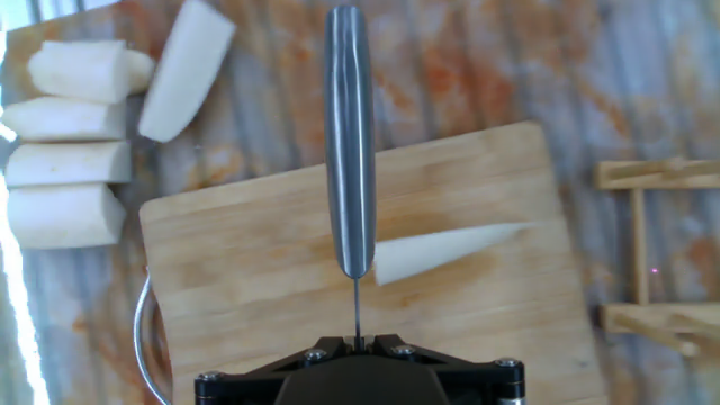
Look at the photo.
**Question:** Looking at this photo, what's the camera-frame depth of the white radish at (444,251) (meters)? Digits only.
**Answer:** 0.387

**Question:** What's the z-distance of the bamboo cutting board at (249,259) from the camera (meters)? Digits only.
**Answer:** 0.414

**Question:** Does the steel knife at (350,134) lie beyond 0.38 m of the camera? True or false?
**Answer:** False

